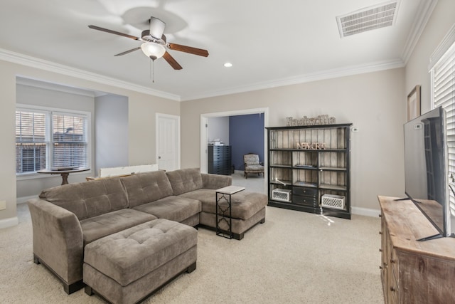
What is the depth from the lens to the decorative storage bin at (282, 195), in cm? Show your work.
Edge pixels: (271, 193), (290, 196)
Actual size across the view ≈ 38.3 cm
Apparent size = √((290 - 271)² + (196 - 193)²) = 19 px
Focal length ≈ 220 px
Distance = focal length · actual size / apparent size = 220 · 38.3 / 19 = 443.5 cm
